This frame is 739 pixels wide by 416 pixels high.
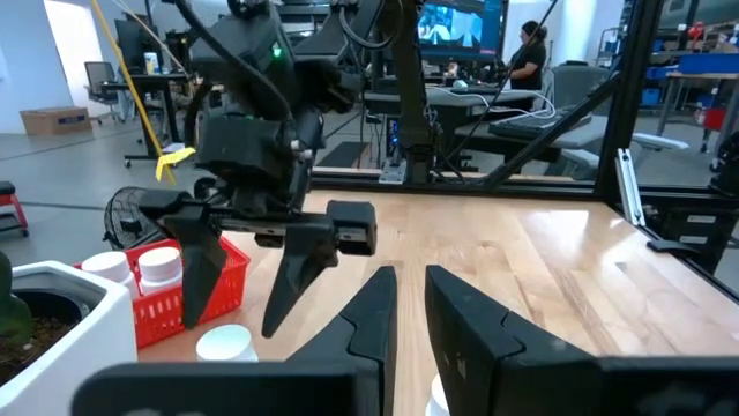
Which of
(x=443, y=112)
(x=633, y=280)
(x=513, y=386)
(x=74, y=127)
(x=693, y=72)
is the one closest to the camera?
(x=513, y=386)

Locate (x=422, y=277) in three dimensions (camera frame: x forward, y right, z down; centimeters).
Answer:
(46.8, 6.2, 8.2)

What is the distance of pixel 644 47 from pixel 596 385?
2.607 feet

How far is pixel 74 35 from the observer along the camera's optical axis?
4502mm

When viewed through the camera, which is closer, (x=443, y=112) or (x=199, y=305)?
(x=199, y=305)

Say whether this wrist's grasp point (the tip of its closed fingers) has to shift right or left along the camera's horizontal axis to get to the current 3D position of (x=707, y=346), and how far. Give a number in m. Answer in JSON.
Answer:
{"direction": "right", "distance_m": 0.309}

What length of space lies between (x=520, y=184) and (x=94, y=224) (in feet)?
9.178

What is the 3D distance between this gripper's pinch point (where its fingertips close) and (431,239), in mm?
470

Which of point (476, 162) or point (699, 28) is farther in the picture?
point (699, 28)

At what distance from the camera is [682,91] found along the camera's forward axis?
4.057 metres

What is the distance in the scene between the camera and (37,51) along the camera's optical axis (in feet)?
14.380

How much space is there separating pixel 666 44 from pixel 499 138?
4410mm

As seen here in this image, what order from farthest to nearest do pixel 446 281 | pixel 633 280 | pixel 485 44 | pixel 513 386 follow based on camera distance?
1. pixel 485 44
2. pixel 633 280
3. pixel 446 281
4. pixel 513 386

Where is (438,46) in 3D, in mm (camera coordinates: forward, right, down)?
(1663, 293, -738)

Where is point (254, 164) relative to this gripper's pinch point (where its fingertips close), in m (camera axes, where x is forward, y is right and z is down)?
(0.134, -0.087, -0.050)

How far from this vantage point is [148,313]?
34.2 cm

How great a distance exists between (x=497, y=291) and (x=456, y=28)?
1.518 metres

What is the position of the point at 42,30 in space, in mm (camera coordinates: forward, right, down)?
(4361, -3889, -2133)

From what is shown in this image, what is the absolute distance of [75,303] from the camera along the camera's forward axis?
8.68 inches

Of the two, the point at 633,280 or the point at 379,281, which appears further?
the point at 633,280

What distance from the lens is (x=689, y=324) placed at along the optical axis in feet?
1.253

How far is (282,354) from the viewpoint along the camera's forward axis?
1.131ft

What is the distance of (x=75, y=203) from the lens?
274.4 cm

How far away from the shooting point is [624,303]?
1.367 feet

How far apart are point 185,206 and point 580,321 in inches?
15.53

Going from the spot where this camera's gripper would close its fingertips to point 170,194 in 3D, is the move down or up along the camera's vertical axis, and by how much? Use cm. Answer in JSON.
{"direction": "up", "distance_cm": 3.3}

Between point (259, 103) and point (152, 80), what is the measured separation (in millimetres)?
3941
